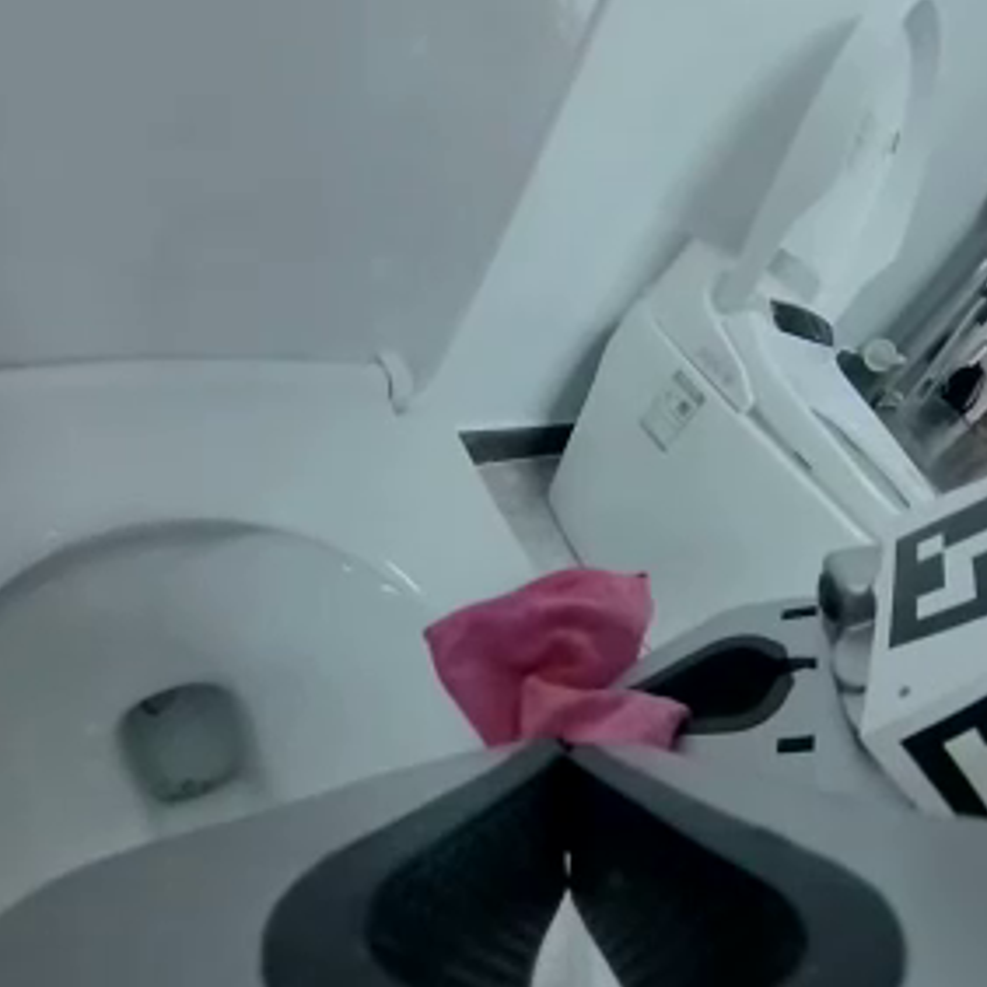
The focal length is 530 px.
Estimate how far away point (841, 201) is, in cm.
75.0
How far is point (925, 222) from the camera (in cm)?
130.8
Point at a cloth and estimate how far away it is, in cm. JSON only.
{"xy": [540, 652], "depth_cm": 22.7}
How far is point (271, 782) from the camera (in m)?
0.330
